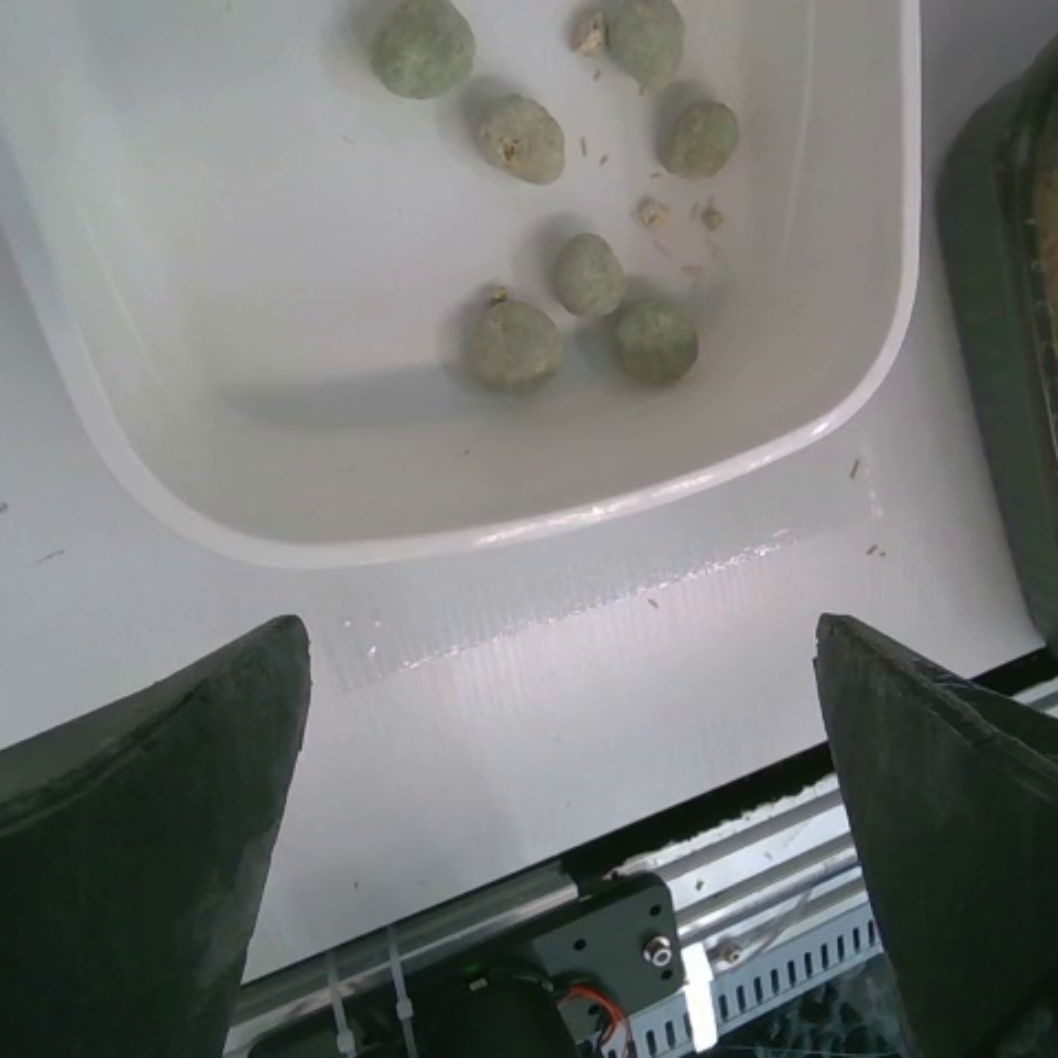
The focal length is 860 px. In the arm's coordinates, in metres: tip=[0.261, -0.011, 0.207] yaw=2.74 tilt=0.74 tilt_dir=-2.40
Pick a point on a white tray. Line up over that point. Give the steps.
White tray: at (261, 241)
Where the gripper would land: (407, 498)
Gap right in the image: about -0.038 m
Gap up in the image: about 0.085 m
Image right, in the arm's axes = (cos(yaw), sin(yaw)) = (cos(2.74), sin(2.74)) = (-0.920, 0.391)
Image up, in the arm's axes = (-sin(yaw), cos(yaw)) = (-0.391, -0.920)
Move = gap right * image right + gap up * image up = -0.038 * (-0.920, 0.391) + 0.085 * (-0.391, -0.920) = (0.002, -0.093) m
Goal = tip + move = (0.261, -0.011) + (0.002, -0.093) = (0.263, -0.104) m
Distance to move = sqrt(0.002^2 + (-0.093)^2) = 0.093 m
Lined up before the move (within 0.02 m)? 0.093 >= 0.02, so no
